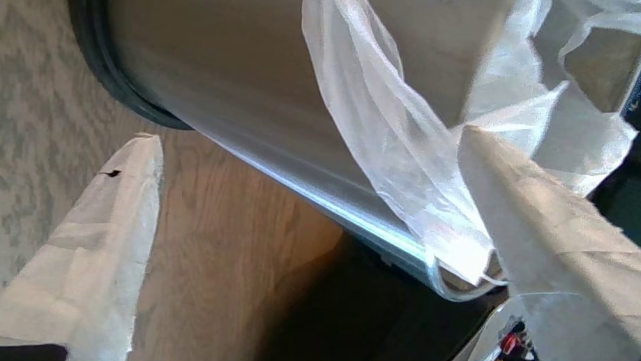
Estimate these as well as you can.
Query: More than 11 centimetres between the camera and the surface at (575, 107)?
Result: yep
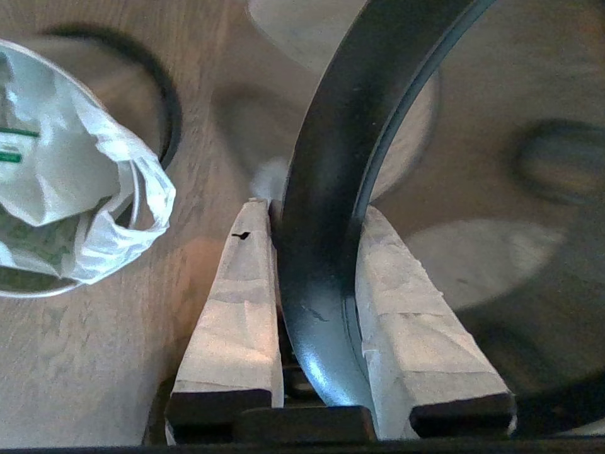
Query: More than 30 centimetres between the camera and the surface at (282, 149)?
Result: yep
